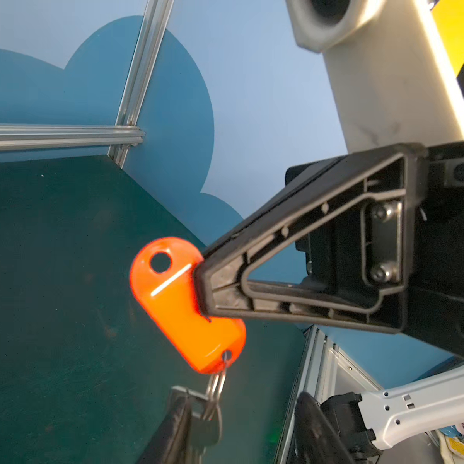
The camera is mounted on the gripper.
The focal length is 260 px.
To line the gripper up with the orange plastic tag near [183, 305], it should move 18 millimetres left and 38 millimetres up.
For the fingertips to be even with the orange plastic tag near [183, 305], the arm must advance 6 millimetres.
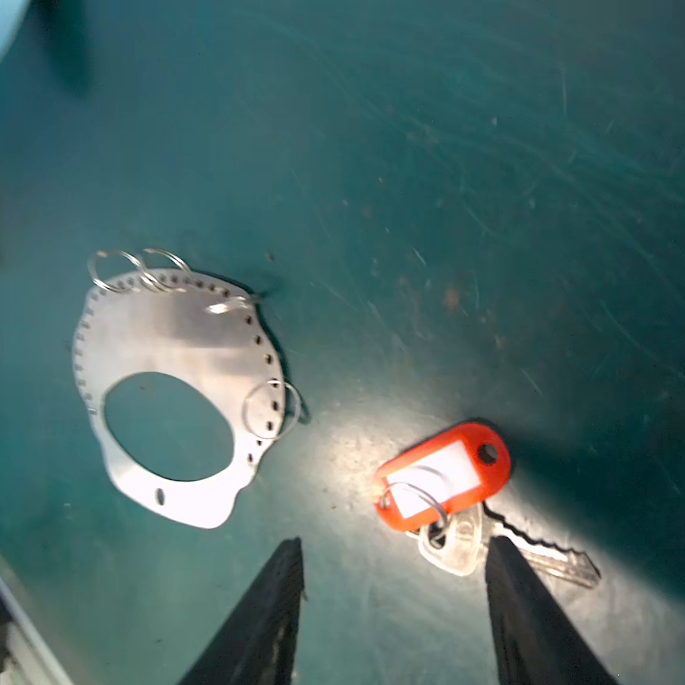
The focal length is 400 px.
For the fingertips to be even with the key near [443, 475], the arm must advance 31 millimetres.
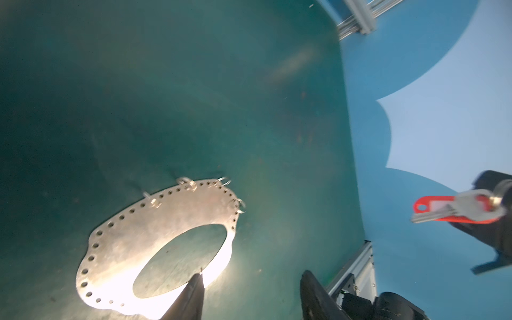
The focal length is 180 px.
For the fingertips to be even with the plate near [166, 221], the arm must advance 90 millimetres.
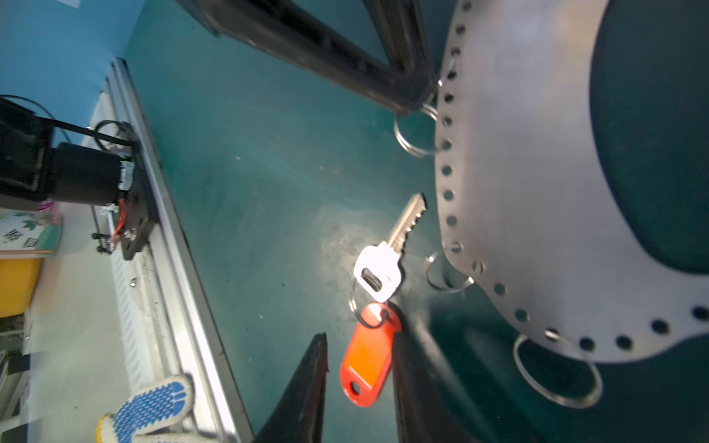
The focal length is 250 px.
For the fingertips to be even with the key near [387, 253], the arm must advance 37 millimetres.
